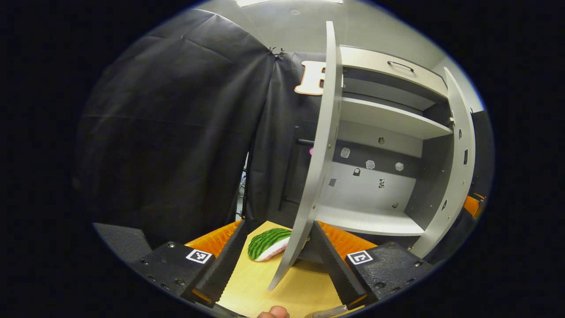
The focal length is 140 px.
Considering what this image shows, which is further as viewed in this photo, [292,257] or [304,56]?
[304,56]

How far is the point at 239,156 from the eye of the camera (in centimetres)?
86.4

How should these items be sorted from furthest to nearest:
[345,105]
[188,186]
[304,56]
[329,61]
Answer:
1. [304,56]
2. [188,186]
3. [345,105]
4. [329,61]

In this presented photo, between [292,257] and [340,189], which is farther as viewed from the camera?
[340,189]

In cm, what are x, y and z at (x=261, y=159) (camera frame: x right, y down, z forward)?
(-13.3, -0.6, 91.6)

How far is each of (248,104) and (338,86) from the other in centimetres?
74.5

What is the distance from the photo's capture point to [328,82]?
0.487 ft

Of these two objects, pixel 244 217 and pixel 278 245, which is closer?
pixel 278 245

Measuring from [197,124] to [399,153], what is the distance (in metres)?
0.98

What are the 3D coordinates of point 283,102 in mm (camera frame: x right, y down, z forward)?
(8, -431, 866)

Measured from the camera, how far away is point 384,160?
21.96 inches

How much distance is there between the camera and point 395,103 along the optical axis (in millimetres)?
477

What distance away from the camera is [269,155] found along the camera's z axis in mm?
898

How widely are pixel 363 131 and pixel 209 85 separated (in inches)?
31.40

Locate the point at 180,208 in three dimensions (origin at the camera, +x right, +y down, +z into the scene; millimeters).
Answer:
(-499, 267, 521)

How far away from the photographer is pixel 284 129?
33.89 inches

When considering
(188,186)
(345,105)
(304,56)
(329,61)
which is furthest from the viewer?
(304,56)

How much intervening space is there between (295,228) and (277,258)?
54.0 centimetres

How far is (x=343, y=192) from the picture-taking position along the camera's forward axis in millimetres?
635

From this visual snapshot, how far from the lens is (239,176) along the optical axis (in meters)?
0.90

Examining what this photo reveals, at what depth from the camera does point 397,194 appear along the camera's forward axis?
511 mm

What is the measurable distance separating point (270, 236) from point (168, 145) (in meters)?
0.65

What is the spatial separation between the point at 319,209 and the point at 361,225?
18.0 cm
